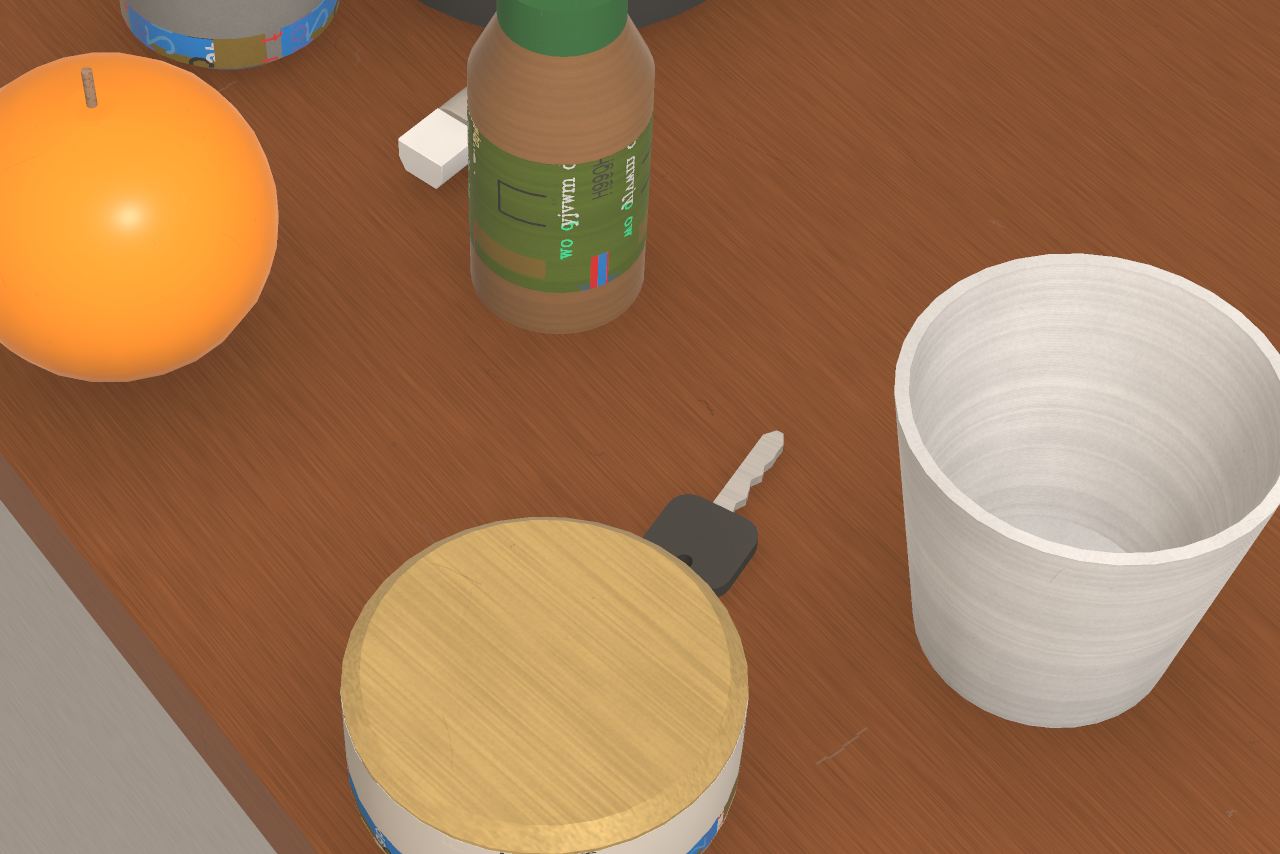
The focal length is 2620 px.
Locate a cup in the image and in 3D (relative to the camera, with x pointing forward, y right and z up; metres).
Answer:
(1080, 459), at (0.600, 0.101, -0.007)

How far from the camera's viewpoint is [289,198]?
0.677 metres

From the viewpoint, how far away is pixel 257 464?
619 millimetres

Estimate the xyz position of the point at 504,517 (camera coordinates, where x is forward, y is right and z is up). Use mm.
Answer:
(612, -32, -21)

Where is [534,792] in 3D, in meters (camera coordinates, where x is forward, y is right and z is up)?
(0.523, -0.021, -0.073)

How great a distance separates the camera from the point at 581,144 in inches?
23.66

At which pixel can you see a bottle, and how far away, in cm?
[559, 162], 60.5 cm

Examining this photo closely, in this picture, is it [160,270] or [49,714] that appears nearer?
[160,270]

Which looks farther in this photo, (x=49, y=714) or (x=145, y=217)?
(x=49, y=714)

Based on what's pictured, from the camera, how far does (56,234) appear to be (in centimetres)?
58.2

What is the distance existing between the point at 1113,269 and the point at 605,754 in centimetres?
15.3

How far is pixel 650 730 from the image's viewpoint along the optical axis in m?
0.533

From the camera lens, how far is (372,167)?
0.685 metres

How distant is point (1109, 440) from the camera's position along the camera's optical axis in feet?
1.947

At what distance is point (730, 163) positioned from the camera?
69.1 cm

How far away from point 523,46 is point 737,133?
0.121m

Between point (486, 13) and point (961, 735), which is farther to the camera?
point (486, 13)
